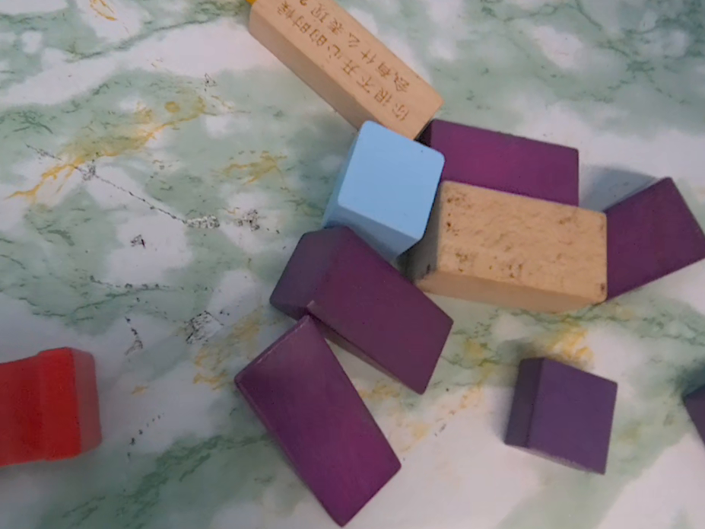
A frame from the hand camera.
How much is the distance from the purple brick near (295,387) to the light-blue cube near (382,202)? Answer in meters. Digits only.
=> 0.062
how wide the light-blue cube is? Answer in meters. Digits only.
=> 0.032
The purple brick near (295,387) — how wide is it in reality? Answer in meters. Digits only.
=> 0.030
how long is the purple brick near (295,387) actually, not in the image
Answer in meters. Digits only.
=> 0.062
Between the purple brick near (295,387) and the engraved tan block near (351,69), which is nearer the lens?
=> purple brick
